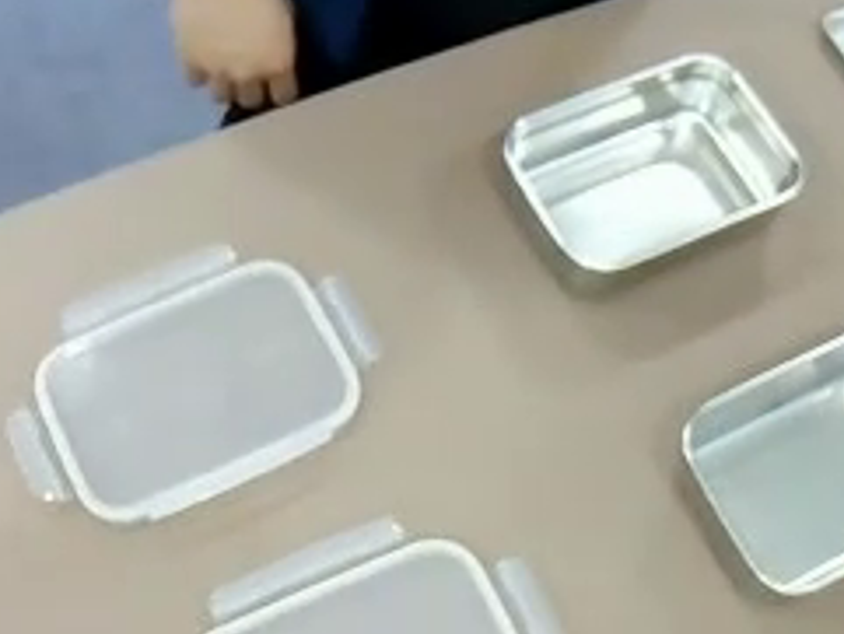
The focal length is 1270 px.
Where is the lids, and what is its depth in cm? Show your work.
Position in the image: (190, 383)
Edge pixels: (46, 444), (339, 318)
Apparent span = sqrt((339 - 46)**2 + (444 - 318)**2) = 319 px
Actual span ~ 19.9 cm
Depth = focal length * actual span / apparent span = 1270 * 19.9 / 319 = 79.2 cm
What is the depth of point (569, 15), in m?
0.914
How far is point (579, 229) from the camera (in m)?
0.842
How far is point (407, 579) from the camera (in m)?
0.743
